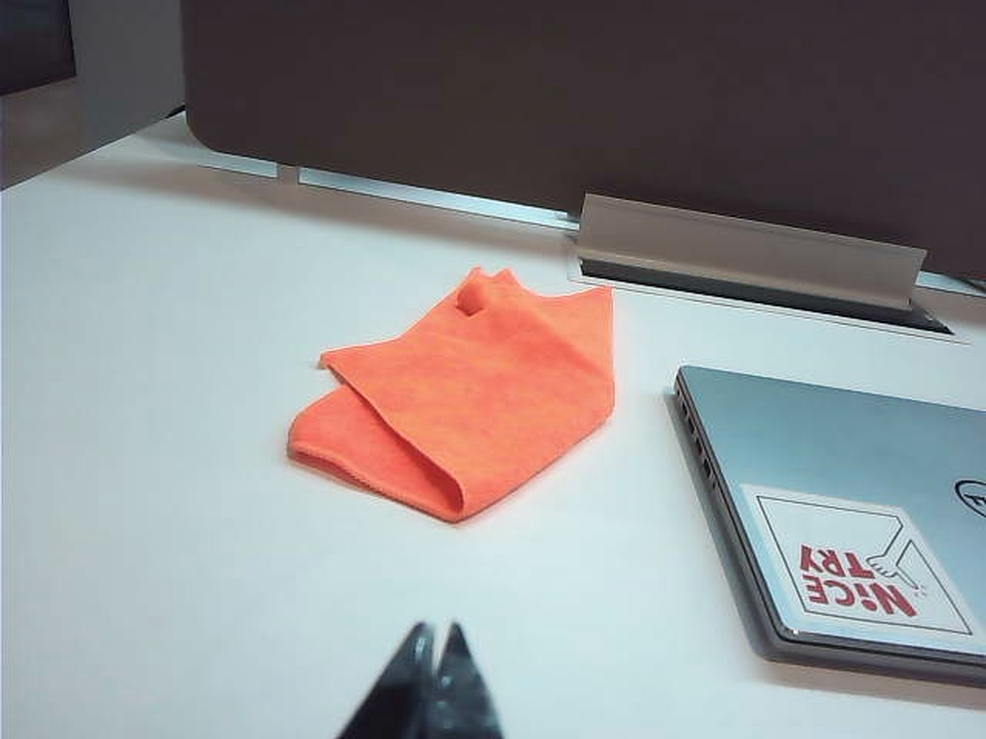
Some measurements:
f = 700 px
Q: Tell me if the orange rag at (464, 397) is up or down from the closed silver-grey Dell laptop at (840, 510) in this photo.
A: Up.
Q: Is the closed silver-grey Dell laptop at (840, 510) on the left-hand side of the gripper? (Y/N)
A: N.
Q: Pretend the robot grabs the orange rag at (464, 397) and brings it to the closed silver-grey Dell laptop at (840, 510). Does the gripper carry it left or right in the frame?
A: Right.
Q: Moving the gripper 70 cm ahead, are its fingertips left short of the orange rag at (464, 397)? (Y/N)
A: N.
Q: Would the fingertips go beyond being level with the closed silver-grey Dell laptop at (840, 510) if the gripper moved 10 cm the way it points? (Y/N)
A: N.
